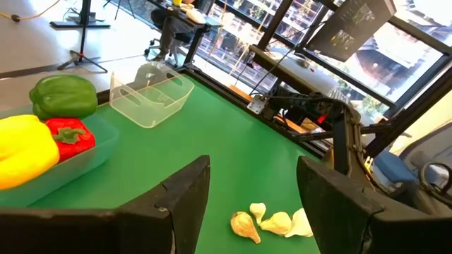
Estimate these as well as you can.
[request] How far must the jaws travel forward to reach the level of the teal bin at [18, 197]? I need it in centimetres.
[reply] 14.0 cm or so.
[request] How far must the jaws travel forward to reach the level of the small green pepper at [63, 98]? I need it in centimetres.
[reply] 24.1 cm or so.
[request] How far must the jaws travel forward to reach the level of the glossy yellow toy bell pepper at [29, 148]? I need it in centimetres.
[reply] 12.6 cm or so.
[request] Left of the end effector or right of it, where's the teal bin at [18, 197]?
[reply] Looks like left.
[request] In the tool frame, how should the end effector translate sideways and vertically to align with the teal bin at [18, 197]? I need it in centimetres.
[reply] To center the teal bin at [18, 197] on the tool axis, the gripper moves 27.4 cm to the left and 12.1 cm down.
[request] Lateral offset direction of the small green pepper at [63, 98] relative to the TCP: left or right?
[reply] Looks like left.
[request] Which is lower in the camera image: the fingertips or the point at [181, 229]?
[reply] The point at [181, 229] is lower in the camera image.
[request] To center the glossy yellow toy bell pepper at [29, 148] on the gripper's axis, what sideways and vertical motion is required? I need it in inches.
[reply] Move 8.9 in to the left and 1.9 in down.
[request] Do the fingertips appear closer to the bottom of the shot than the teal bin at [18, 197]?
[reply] No.
